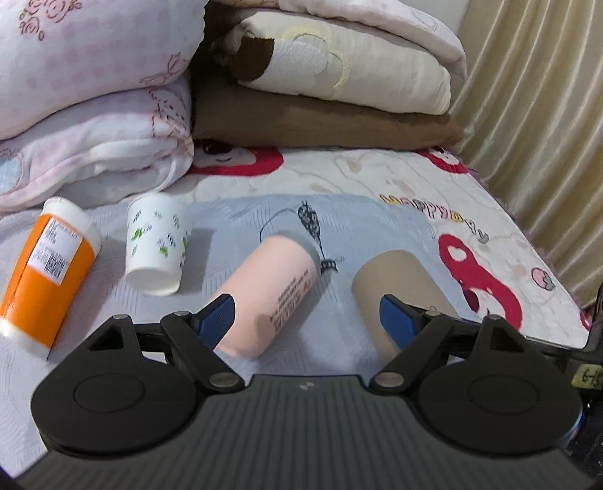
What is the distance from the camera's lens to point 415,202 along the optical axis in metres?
0.502

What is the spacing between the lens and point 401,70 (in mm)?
466

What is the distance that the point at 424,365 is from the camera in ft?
0.214

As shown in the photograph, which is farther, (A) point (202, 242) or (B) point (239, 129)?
(B) point (239, 129)

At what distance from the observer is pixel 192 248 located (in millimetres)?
295

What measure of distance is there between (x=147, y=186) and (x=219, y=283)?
0.179m

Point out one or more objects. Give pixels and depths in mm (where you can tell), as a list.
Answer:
- pink bottle (271, 298): 214 mm
- curtain (534, 113)
- white leaf-print paper cup (156, 241): 224 mm
- orange bottle (45, 275)

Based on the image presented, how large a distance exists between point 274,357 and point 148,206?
18.3cm

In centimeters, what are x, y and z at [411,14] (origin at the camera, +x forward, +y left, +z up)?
(41.5, -21.8, 44.9)

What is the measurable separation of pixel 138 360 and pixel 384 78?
557mm

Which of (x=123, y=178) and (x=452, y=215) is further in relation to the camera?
(x=452, y=215)

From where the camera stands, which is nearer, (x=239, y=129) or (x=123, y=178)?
(x=123, y=178)

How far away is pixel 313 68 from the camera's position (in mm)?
400

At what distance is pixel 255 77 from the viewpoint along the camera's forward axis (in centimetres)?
39.2

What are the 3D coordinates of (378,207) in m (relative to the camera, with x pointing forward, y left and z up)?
(0.426, -0.113, 0.041)

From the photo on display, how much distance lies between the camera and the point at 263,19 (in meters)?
0.341

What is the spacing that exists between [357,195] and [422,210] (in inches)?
6.06

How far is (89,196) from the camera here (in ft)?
0.970
